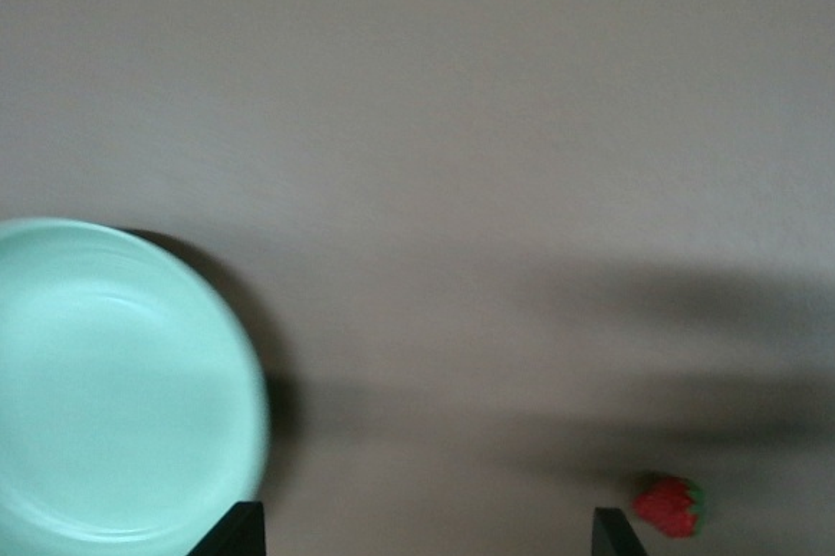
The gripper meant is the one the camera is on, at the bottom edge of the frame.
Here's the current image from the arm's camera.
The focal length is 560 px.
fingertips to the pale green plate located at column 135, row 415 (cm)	22.2
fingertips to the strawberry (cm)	17.0
